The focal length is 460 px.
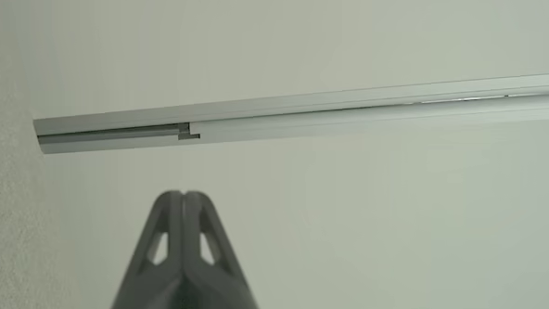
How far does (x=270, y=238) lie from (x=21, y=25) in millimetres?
536

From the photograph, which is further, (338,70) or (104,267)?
(104,267)

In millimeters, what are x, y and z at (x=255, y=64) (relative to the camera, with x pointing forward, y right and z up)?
(695, -28, 135)

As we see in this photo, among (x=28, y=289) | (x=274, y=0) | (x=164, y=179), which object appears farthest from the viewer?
(x=164, y=179)

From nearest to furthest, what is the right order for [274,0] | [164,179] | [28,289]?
[28,289] → [274,0] → [164,179]

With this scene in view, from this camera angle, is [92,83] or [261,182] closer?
[92,83]

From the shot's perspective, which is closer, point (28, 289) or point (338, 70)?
point (28, 289)

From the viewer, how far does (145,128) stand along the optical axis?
733 mm

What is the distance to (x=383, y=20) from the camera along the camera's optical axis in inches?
27.16

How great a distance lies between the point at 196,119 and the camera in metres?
0.725

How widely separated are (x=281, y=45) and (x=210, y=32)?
0.343 ft

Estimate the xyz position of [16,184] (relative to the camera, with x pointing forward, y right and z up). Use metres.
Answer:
(0.335, -0.202, -0.023)

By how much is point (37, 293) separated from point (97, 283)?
1.750 ft

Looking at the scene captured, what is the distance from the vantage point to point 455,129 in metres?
0.788

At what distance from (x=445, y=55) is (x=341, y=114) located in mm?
166

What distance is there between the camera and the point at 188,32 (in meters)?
0.660

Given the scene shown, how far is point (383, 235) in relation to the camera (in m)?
0.863

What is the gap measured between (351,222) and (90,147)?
46.9 centimetres

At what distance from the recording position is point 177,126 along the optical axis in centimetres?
73.5

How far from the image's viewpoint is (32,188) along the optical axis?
37.2 centimetres

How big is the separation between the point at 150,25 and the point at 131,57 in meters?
0.056

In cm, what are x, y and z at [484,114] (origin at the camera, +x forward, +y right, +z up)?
(76.9, 31.9, 6.1)

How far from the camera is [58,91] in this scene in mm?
669
